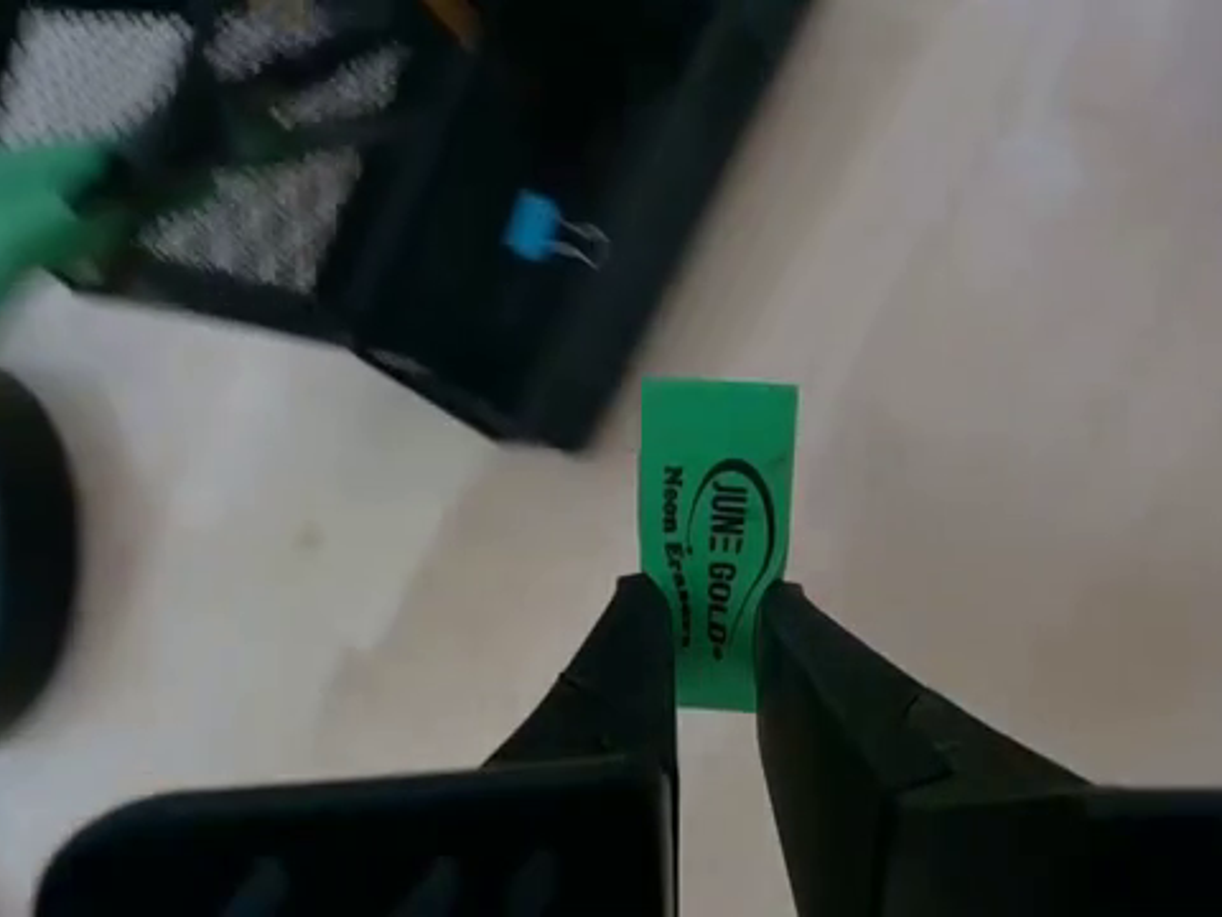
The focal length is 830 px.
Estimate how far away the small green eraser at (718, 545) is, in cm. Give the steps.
Physical span ≈ 1.8 cm
Opposite edges: (640, 541), (785, 549)
Apparent span = √((785 - 640)² + (549 - 541)²) = 145 px
Depth = focal length × physical span / apparent span = 830 × 1.8 / 145 = 10.3 cm
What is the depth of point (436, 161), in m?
0.20
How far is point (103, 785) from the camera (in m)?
0.28
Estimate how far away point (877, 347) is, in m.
0.19
